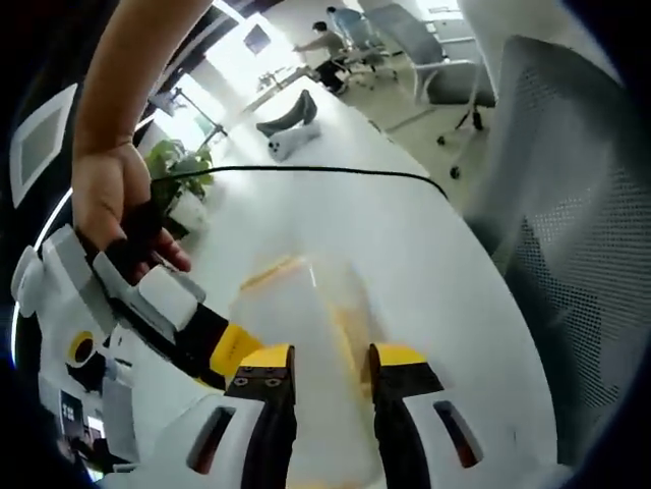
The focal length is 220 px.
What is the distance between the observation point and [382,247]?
0.217 meters

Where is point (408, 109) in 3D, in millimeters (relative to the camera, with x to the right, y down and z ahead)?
(720, -1257, 1635)

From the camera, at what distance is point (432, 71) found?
0.645 m

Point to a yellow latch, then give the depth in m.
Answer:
(273, 272), 0.284 m

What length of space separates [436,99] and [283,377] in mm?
1154

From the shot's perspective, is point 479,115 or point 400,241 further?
point 479,115

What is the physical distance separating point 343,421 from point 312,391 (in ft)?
0.141

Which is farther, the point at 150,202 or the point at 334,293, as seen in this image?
the point at 334,293

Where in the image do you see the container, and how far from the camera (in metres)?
(295, 316), 0.229 metres

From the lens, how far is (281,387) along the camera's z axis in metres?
0.067

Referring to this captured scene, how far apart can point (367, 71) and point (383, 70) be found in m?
0.425

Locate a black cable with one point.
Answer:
[304,169]

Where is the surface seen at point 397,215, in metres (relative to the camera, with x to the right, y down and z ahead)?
(0.072, -0.032, 0.227)

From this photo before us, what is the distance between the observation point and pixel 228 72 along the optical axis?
10.866 ft

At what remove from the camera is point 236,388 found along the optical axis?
0.061 metres

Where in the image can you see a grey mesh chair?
(570, 224)

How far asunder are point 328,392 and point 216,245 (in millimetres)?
393

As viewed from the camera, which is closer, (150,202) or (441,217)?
(150,202)

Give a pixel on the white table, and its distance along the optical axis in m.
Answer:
[407,265], 0.193 m

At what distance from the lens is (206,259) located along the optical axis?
428mm

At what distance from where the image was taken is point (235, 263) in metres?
0.350

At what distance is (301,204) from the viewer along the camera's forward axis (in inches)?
12.97
